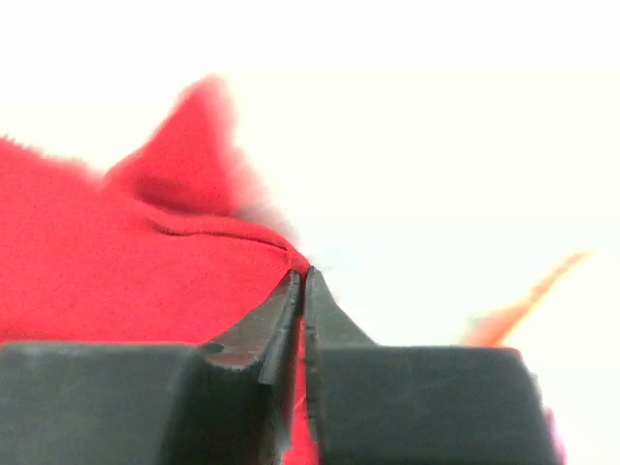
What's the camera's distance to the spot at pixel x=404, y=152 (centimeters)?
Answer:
22.1 centimeters
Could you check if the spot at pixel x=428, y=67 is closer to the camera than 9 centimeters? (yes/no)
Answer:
no
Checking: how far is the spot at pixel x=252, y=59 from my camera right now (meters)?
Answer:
0.188 meters
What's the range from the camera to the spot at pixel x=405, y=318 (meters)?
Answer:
0.266 meters
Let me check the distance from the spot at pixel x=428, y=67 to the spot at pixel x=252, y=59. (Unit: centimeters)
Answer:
9.4 centimeters
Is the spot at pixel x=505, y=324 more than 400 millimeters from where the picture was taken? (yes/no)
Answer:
no
